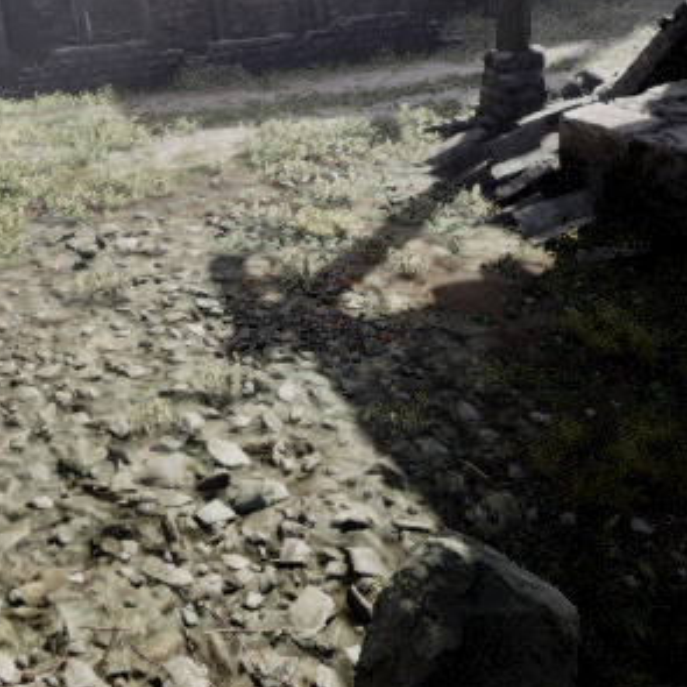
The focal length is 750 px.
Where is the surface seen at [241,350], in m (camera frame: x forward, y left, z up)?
(5.59, 0.78, -0.04)

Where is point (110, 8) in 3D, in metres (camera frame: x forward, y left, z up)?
(19.71, 6.68, 9.72)

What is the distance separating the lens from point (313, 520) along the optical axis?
430cm

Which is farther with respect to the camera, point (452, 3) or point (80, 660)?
point (452, 3)

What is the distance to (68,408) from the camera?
16.1ft

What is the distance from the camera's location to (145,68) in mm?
12897

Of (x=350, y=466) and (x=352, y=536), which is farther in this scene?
(x=350, y=466)

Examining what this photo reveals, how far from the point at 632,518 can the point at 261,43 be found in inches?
462

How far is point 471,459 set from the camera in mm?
4861

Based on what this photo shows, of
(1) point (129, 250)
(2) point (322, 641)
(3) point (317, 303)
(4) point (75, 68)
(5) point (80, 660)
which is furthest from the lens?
(4) point (75, 68)

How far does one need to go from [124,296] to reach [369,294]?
6.87 feet

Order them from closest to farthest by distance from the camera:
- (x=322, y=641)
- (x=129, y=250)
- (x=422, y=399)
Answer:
(x=322, y=641), (x=422, y=399), (x=129, y=250)

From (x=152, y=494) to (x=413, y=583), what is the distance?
1.83 metres

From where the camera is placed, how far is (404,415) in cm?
499

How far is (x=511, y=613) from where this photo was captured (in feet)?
9.84

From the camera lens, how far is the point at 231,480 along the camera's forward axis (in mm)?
4483

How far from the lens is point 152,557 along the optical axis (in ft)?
13.1

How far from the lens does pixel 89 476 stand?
4.41 m

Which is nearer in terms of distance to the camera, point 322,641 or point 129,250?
point 322,641

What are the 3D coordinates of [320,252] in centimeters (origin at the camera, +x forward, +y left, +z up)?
(713, 24, 89)

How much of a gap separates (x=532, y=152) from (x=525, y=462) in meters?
4.73

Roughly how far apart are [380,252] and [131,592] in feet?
13.4

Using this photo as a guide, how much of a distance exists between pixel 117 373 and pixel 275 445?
54.5 inches
